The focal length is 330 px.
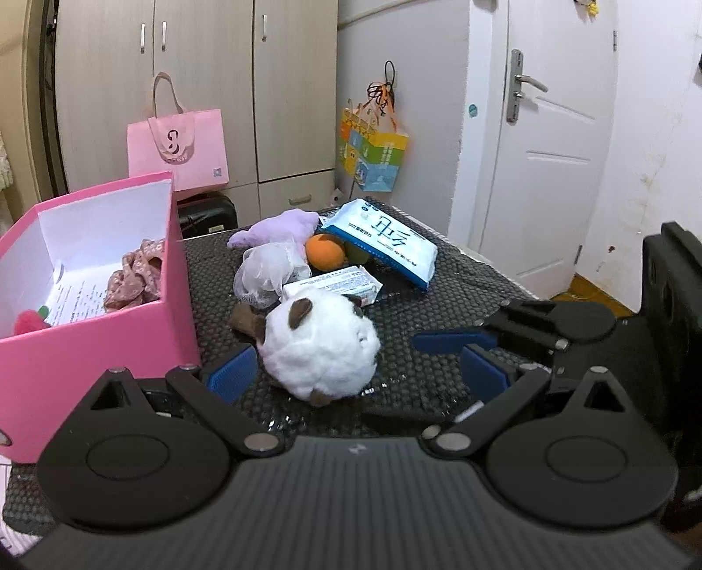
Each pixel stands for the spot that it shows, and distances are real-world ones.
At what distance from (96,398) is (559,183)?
1.333 metres

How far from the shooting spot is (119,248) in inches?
13.38

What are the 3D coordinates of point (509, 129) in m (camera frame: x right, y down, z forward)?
(0.445, -0.408, 0.807)

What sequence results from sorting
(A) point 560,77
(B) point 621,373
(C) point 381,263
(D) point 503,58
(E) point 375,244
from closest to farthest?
(B) point 621,373 → (E) point 375,244 → (C) point 381,263 → (D) point 503,58 → (A) point 560,77

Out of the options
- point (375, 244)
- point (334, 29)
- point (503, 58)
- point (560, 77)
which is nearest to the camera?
point (375, 244)

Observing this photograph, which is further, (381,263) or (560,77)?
(560,77)

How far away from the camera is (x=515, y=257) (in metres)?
1.106

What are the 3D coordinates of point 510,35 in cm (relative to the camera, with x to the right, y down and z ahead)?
(42.9, -64.8, 65.1)

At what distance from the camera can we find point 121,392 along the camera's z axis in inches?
2.81

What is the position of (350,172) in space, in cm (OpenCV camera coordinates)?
(-1.3, -32.4, 104.7)

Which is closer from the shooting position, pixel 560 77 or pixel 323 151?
pixel 560 77

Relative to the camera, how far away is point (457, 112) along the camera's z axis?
0.741 m

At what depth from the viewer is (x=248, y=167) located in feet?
3.673

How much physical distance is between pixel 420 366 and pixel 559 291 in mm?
1560

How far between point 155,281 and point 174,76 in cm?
92.5

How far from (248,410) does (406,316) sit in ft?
0.543

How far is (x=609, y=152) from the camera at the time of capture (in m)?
1.098

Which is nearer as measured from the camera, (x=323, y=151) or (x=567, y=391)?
(x=567, y=391)

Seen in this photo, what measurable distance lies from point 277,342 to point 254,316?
0.095 m

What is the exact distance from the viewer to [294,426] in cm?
19.6

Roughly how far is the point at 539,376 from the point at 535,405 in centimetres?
1.2

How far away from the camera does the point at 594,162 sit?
1086mm

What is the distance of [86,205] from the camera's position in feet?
0.961
